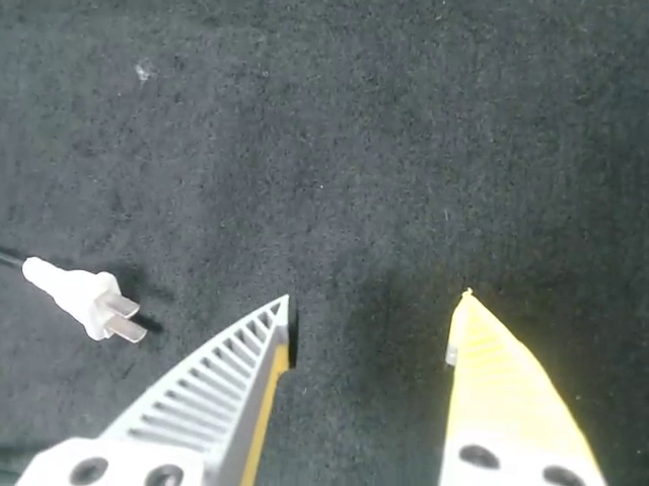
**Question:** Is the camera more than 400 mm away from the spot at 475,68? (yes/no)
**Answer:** no

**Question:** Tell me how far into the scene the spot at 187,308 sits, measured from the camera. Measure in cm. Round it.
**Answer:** 17 cm

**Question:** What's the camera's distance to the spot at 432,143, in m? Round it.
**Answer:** 0.17 m

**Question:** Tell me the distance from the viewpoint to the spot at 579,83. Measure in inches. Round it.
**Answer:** 6 in

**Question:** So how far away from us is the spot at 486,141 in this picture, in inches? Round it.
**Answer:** 6 in

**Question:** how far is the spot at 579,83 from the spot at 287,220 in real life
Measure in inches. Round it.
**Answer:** 5 in

